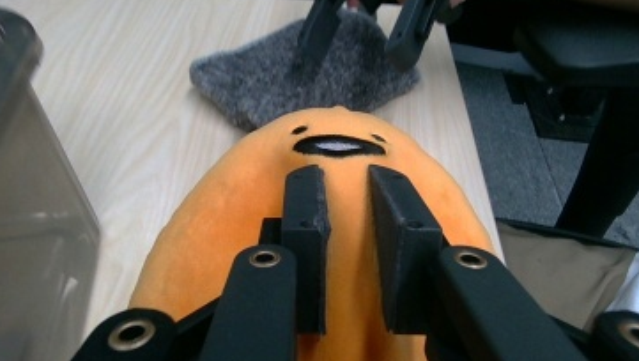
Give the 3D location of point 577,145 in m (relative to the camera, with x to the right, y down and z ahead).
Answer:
(0.842, -0.113, 1.264)

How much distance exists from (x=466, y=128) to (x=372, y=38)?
0.111 m

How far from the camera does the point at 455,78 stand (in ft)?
1.156

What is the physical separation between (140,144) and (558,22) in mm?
348

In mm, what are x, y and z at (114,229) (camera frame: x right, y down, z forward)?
(-130, 31, 240)

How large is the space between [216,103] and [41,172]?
0.486 ft

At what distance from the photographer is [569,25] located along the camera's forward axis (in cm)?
31.2

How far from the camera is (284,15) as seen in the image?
1.343ft

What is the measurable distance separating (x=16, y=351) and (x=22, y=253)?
3.8 cm

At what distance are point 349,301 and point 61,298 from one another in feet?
0.556

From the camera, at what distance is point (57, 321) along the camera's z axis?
18.5cm

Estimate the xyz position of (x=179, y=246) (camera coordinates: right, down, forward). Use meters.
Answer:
(-0.036, 0.017, 0.099)

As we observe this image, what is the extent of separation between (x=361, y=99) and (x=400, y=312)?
0.793 ft

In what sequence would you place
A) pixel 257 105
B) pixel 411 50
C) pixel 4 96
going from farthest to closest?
pixel 257 105
pixel 411 50
pixel 4 96

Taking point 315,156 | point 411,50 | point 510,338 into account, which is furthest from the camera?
point 411,50

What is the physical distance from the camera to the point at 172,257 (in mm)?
98

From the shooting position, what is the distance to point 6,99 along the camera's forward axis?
0.126 metres

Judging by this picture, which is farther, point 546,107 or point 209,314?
point 546,107

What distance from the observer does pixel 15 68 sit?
13.3 centimetres

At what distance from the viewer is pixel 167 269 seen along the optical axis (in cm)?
9.7

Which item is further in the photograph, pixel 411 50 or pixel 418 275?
pixel 411 50

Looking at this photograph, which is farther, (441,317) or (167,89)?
(167,89)

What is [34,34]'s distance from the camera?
0.488ft
